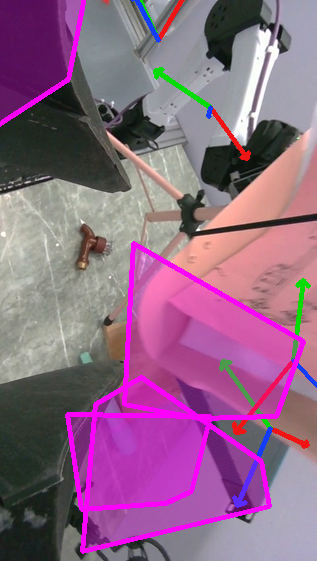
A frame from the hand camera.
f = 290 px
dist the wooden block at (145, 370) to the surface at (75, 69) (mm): 675
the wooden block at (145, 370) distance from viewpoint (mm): 698
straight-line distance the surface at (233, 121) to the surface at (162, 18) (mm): 633
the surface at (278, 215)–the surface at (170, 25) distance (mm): 974
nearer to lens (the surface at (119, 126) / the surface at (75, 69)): surface at (75, 69)
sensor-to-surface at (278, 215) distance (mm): 190
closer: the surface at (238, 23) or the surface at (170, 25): surface at (238, 23)
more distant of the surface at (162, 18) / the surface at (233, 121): surface at (162, 18)
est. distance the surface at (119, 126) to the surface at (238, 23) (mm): 357
